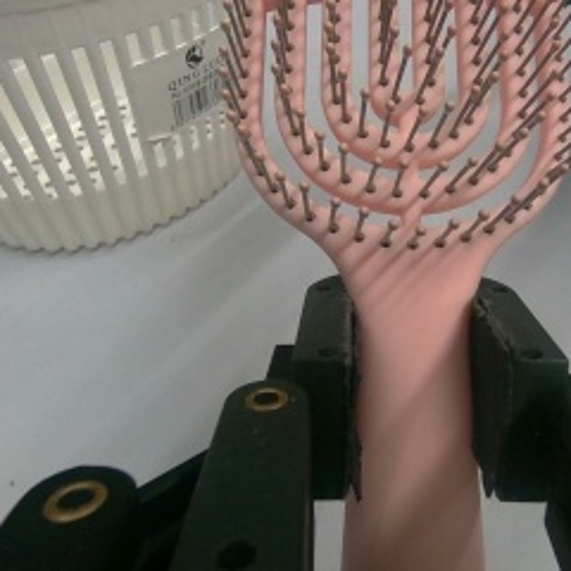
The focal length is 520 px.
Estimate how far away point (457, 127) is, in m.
0.081
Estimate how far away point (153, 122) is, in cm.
17.9
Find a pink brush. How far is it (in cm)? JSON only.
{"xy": [538, 77], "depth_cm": 8.8}
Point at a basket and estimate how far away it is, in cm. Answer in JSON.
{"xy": [36, 101], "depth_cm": 15.5}
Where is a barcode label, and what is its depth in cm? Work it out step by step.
Position in the image: (177, 79)
Opposite edges: (166, 53), (197, 118)
Span in pixels = √((197 − 166)² + (118 − 53)²) = 72 px
True span ≈ 2.6 cm
Depth = focal length × true span ÷ span in pixels = 520 × 2.6 ÷ 72 = 18.8 cm
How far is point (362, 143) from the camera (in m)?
0.081
